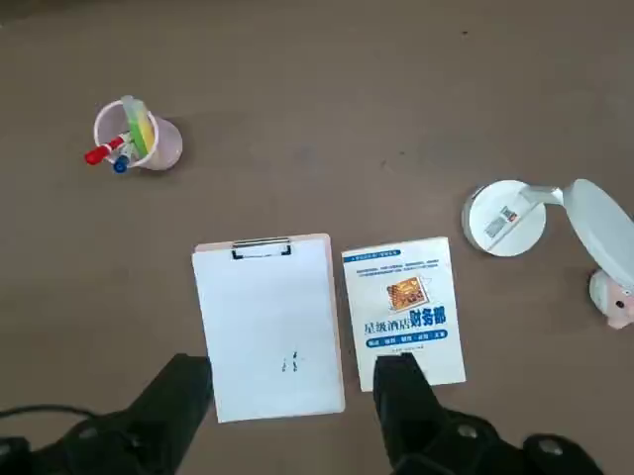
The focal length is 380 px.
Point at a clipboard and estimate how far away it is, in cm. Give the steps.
Position in the image: (264, 289)
Edge pixels: (260, 240), (276, 417)
Size in pixels = sqrt((276 - 260)**2 + (417 - 240)**2) = 178 px
True size ~ 30.8 cm
Depth = focal length * true size / size in pixels = 380 * 30.8 / 178 = 65.8 cm
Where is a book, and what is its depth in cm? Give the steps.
Position in the image: (399, 284)
Edge pixels: (351, 322), (455, 309)
Size in pixels = sqrt((455 - 351)**2 + (322 - 309)**2) = 105 px
True size ~ 16.9 cm
Depth = focal length * true size / size in pixels = 380 * 16.9 / 105 = 61.2 cm
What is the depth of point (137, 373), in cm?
65.8
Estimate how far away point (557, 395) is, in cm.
64.2
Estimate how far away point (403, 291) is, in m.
0.616
